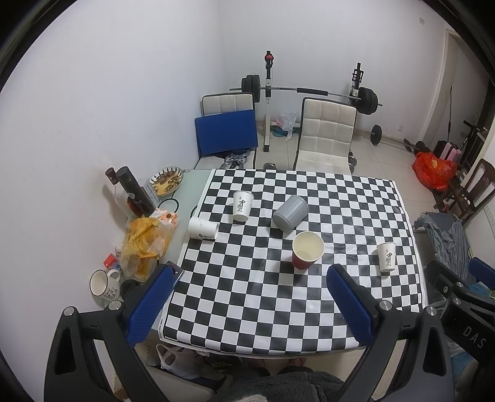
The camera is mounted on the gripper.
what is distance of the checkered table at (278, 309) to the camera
Approximately 47.4 cm.

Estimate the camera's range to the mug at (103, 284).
Approximately 45.3 cm.

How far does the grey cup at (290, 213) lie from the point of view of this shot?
Approximately 57.5 cm.

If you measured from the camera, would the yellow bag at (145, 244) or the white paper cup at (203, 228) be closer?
The yellow bag.

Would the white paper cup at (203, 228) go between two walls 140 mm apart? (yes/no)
Yes.

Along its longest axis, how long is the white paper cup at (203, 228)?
Approximately 9.6 cm.

